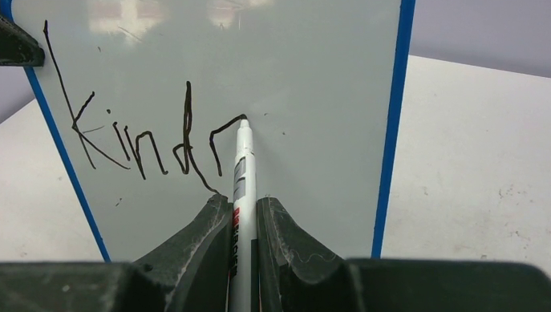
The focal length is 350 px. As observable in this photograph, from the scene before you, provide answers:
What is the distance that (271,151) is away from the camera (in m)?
0.20

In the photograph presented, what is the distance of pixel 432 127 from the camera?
1.584 feet

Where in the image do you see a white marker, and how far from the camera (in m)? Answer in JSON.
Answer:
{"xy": [241, 165], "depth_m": 0.160}

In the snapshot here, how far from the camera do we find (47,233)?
1.389ft

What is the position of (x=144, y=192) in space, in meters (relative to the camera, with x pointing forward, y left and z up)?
(0.233, 0.090, -0.025)

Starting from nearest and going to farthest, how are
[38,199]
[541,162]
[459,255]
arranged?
[459,255], [541,162], [38,199]

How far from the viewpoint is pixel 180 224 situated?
24.1cm

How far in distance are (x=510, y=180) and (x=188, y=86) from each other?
0.39m

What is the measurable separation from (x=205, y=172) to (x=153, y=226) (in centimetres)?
6.9

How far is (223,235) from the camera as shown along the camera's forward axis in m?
0.10

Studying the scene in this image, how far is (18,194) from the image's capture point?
474 mm

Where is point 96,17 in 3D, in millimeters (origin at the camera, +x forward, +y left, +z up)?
(177, 94, 73)

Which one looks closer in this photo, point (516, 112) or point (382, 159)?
point (382, 159)

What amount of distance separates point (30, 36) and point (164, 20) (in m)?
0.08

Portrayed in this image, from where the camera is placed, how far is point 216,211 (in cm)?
11.6

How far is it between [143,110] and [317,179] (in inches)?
4.31

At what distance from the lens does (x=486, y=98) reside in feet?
1.68

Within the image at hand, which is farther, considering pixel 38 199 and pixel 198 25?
pixel 38 199
